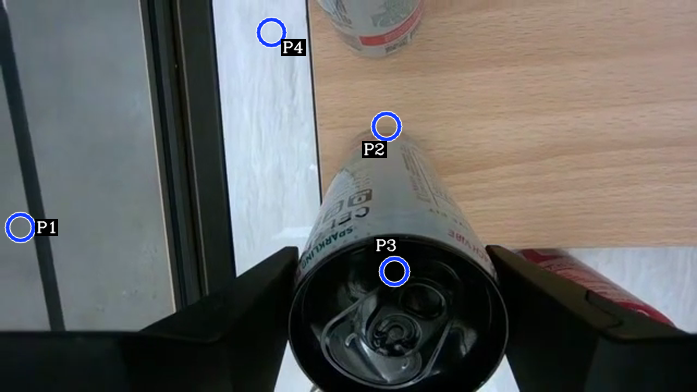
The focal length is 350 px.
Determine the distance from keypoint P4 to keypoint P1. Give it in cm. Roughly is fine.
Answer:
132 cm
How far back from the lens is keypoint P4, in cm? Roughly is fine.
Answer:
28 cm
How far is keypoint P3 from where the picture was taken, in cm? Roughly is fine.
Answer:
8 cm
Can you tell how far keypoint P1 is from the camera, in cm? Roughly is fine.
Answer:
112 cm
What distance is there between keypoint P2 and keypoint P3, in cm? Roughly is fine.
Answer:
16 cm
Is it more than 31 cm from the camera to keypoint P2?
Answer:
No
